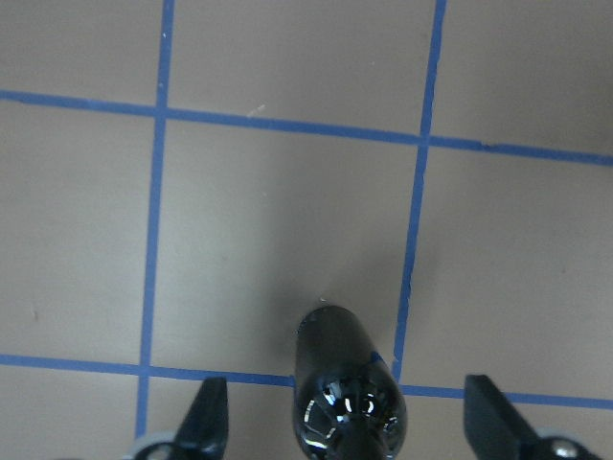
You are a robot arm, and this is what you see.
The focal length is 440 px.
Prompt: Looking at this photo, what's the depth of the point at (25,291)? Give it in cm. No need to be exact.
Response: Somewhere near 41 cm.

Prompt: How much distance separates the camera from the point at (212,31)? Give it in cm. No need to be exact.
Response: It's 39 cm away.

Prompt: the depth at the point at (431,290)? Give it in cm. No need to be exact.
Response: The depth is 43 cm.

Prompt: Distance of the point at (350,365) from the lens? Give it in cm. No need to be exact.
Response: Somewhere near 28 cm.

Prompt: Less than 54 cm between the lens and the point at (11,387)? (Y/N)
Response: Y

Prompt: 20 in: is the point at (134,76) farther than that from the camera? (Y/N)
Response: N

